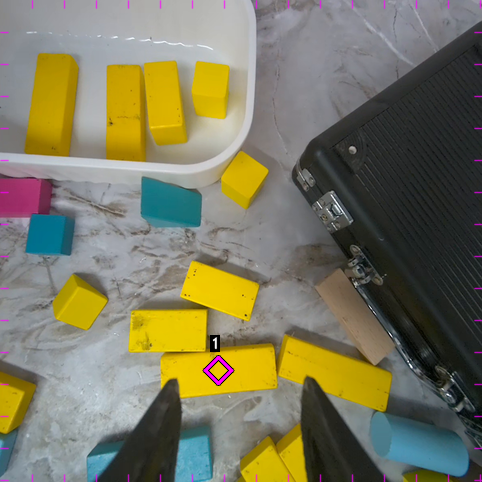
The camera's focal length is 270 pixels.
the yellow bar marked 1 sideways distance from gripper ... Left by 2.0 centimeters
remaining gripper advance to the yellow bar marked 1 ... 8.5 centimeters
